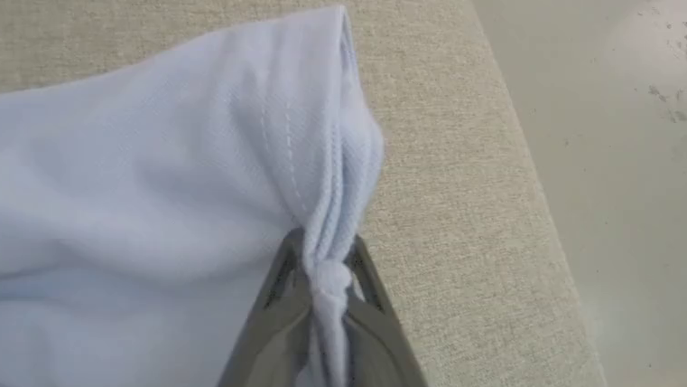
Tell me the distance from the camera to the spot at [477, 104]. Answer in millimeters.

The spot at [477, 104] sits about 231 mm away.

which one closer to camera, the spot at [433, 80] or the spot at [469, 365]?

The closer one is the spot at [469, 365].

How far away from the viewer does the spot at [459, 364] sit? Answer in millimeters.

Roughly 176 mm.

Less than 89 mm from the camera: is that where the spot at [432, 173] is? (yes/no)

No.

Estimate depth: the spot at [484, 172]. Answer in millimeters.

It's about 217 mm away.

Guess how far the spot at [363, 36] is from the lens. Answer in millimeters.

About 222 mm.

How far is the spot at [477, 104] from the spot at [469, 365]? Answer in millimeters.

My estimate is 125 mm.

